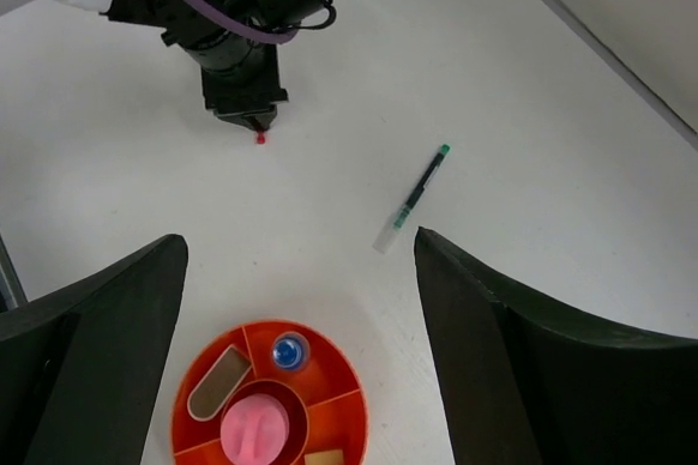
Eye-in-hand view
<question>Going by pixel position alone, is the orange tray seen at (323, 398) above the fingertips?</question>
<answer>no</answer>
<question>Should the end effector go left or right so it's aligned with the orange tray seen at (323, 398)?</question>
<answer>right</answer>
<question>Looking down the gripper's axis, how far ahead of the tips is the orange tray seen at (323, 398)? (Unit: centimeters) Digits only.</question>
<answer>2.4</answer>
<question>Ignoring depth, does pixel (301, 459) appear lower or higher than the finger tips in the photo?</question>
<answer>lower</answer>
